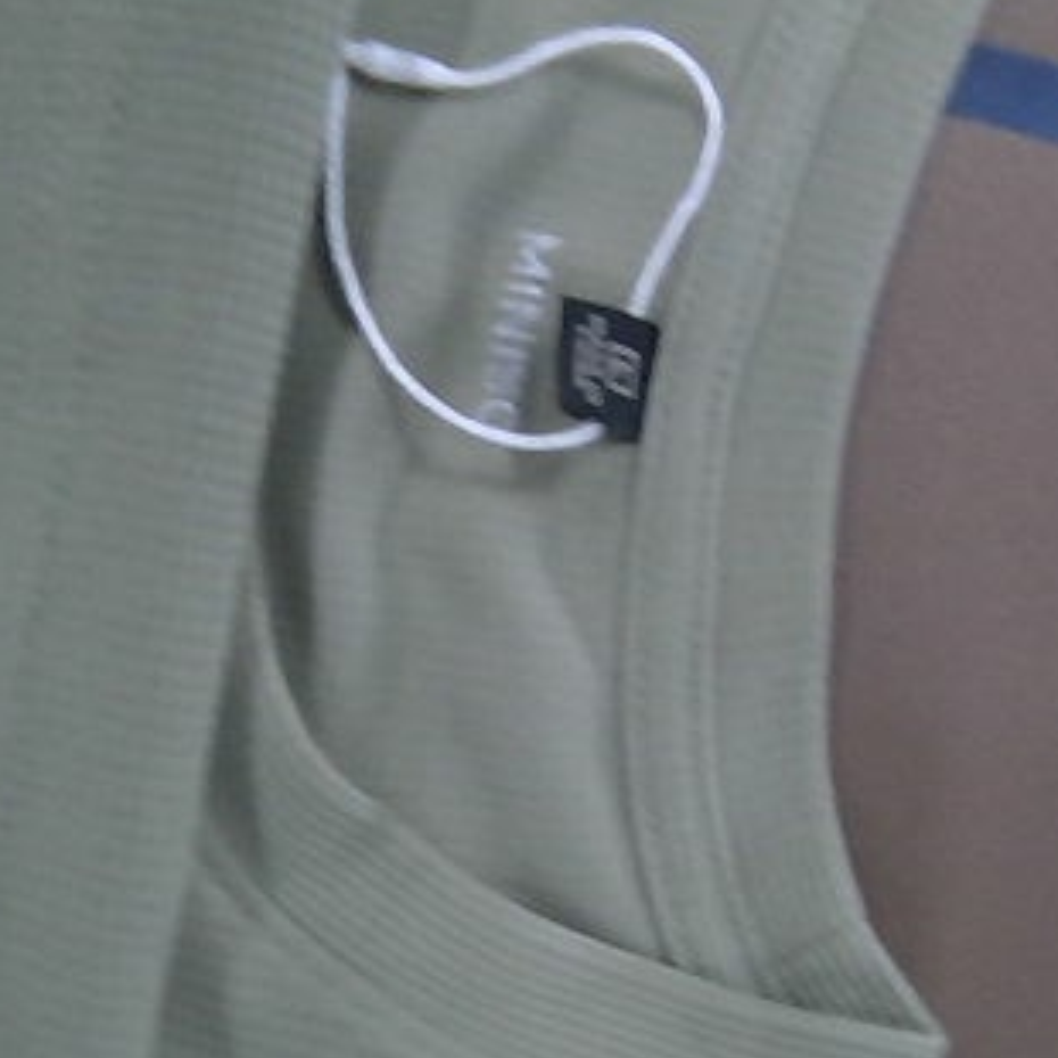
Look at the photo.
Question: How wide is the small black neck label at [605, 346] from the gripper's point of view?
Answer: About 1.2 cm.

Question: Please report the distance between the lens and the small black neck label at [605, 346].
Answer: It's roughly 19.5 cm from the lens.

